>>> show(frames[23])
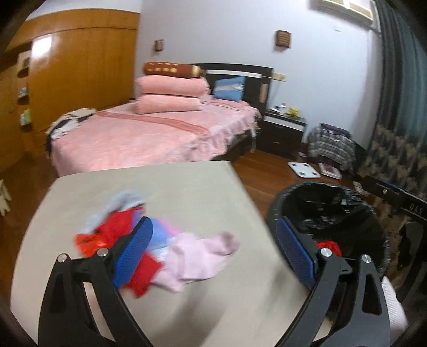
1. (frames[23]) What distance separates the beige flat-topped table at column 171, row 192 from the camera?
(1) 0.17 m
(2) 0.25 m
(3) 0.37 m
(3)
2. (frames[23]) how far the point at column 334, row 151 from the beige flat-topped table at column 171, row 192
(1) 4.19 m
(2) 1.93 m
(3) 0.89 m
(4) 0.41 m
(2)
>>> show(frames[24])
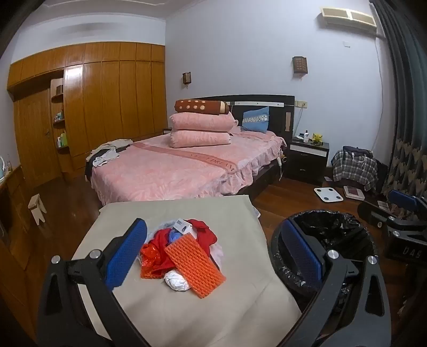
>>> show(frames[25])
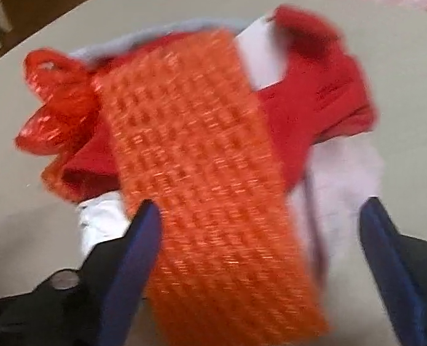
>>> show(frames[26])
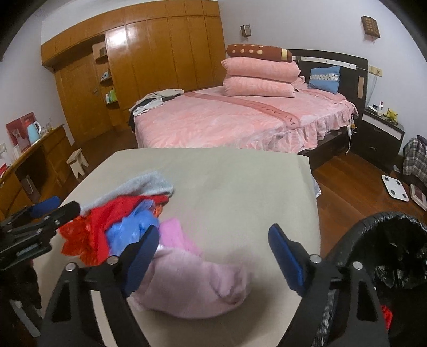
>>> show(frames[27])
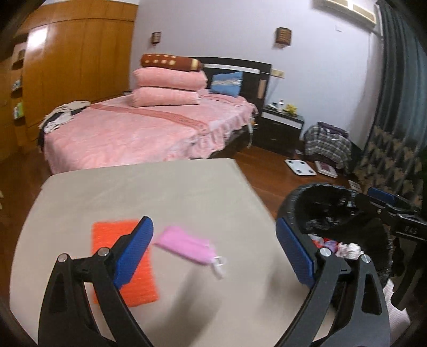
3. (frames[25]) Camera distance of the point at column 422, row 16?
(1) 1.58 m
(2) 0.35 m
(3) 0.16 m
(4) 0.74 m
(2)
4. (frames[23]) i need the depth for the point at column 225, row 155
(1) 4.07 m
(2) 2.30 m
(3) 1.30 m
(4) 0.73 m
(3)
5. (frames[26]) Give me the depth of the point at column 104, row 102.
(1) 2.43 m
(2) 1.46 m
(1)
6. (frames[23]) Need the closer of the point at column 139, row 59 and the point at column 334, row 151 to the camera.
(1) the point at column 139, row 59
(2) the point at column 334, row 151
(2)
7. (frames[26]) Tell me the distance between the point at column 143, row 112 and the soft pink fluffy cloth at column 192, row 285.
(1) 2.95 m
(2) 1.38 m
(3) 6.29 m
(2)
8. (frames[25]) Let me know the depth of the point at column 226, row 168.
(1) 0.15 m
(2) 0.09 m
(1)
